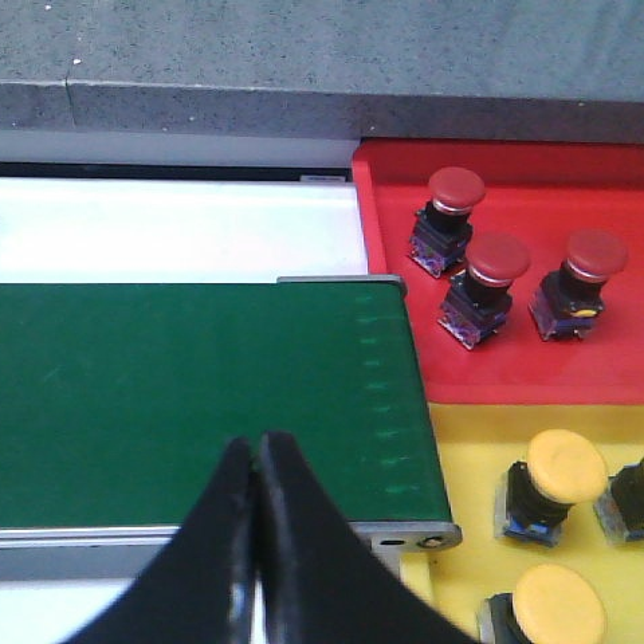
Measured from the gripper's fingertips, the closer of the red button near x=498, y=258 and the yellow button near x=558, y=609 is the yellow button.
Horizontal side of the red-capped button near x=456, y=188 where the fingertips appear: left
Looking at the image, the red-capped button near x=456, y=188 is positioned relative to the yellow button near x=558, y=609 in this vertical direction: up.
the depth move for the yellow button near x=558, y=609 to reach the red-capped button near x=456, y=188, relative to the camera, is farther
